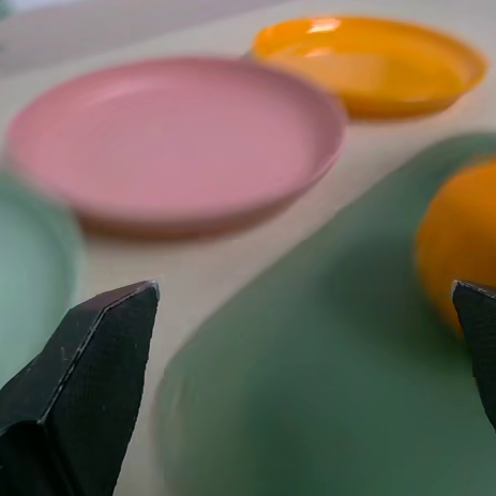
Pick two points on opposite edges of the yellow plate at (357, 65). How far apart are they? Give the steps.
True size: about 19.0 cm
Endpoints: (254, 56), (482, 77)
Size in the image = sqrt((482 - 254)^2 + (77 - 56)^2) = 229 px
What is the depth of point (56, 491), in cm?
6.0
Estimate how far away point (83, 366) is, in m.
0.07
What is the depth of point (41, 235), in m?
0.20
